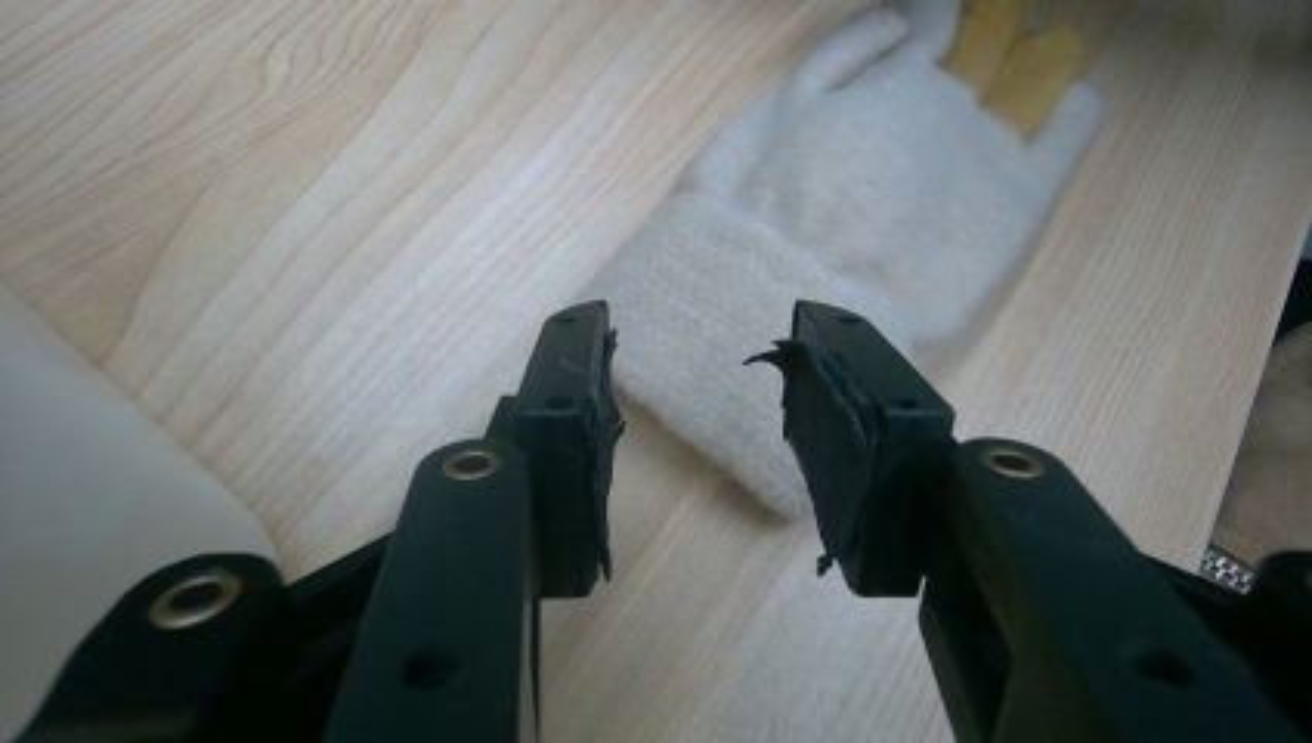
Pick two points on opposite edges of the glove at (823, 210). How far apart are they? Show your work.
Physical size ≈ 9.1 cm
Opposite edges: (725, 128), (969, 333)
Size in the image = √((969 − 725)² + (333 − 128)²) = 319 px
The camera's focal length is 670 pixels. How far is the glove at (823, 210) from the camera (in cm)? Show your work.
Depth = focal length × physical size ÷ size in the image = 670 × 9.1 ÷ 319 = 19.1 cm
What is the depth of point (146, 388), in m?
0.153
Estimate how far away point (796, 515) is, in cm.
15.0
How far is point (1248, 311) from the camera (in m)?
0.197
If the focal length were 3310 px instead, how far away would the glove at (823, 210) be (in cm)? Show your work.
Depth = focal length × physical size ÷ size in the image = 3310 × 9.1 ÷ 319 = 94.4 cm
